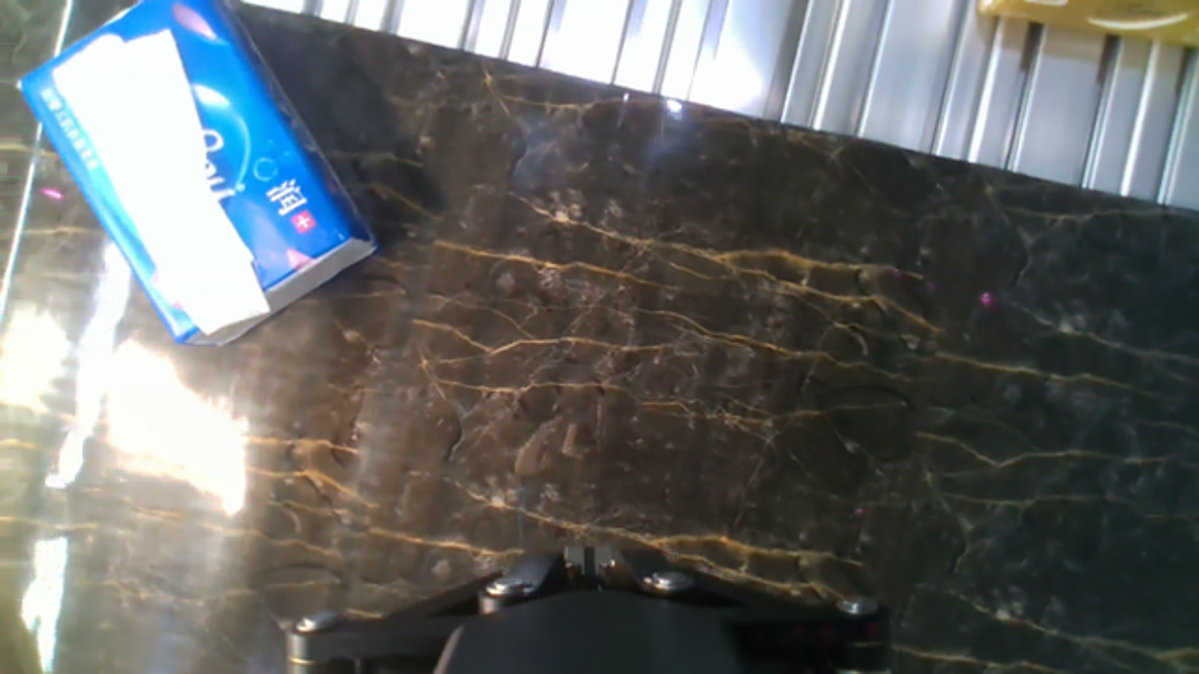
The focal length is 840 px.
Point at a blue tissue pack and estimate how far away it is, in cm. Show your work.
Location: (188, 169)
Endpoints: (101, 223), (290, 106)
Size in pixels = sqrt((290 - 101)^2 + (223 - 106)^2) = 222 px
Real size ≈ 9.7 cm
Depth = focal length * real size / size in pixels = 840 * 9.7 / 222 = 36.7 cm
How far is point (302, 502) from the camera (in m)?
0.418
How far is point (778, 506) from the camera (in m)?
0.422
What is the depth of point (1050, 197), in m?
0.425
